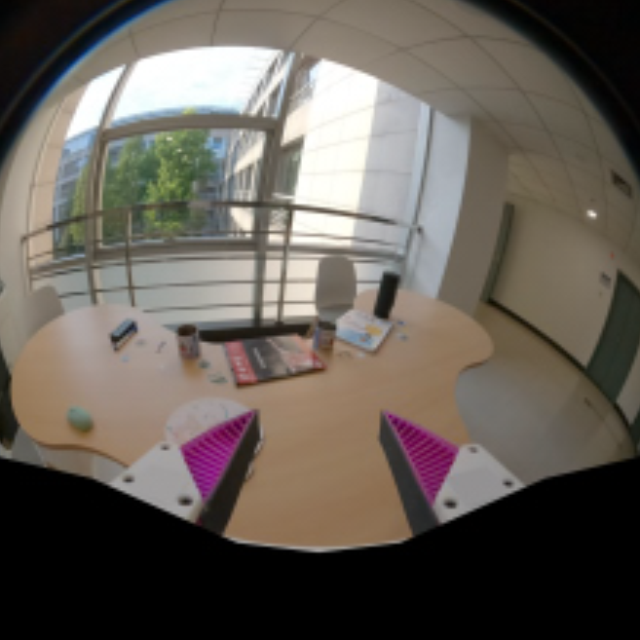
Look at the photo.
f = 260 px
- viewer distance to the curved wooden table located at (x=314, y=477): 1.4 feet
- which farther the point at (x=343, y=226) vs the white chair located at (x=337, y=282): the point at (x=343, y=226)
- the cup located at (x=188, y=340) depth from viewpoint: 2.2 feet
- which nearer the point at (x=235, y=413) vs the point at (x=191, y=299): the point at (x=235, y=413)
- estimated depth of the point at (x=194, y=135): 4.4 feet
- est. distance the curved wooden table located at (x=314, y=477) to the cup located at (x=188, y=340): 1.6 feet
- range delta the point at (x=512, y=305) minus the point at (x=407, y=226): 6.3 feet
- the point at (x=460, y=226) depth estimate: 6.9 feet
